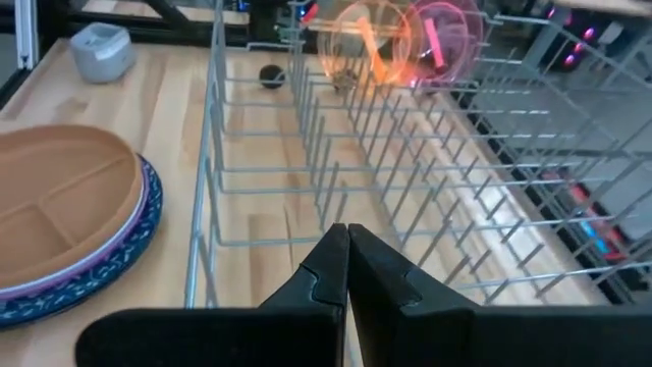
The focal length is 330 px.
### How much does the wrist need to advance for the fingertips to be even with the blue speckled plate at [143, 220] (mm)?
191 millimeters

### Which way should the end effector shift to line up with the blue speckled plate at [143, 220], left or right?
left

